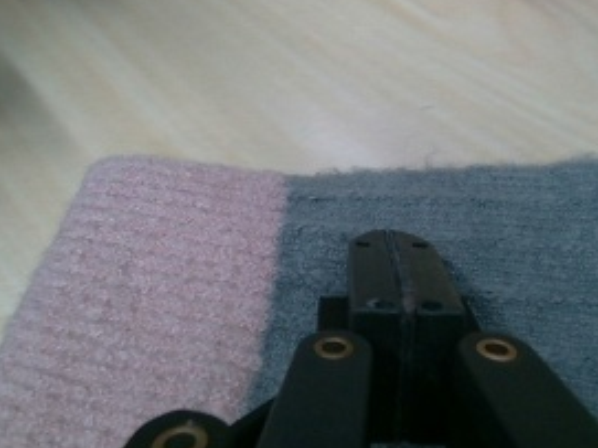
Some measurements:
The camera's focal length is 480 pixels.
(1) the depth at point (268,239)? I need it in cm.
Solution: 11.2 centimetres
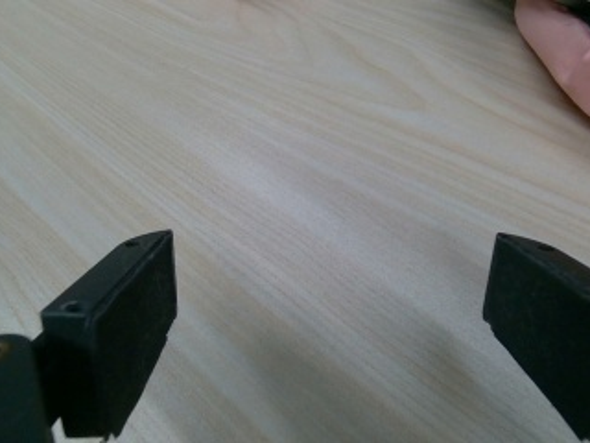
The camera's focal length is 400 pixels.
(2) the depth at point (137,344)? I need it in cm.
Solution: 7.7 centimetres
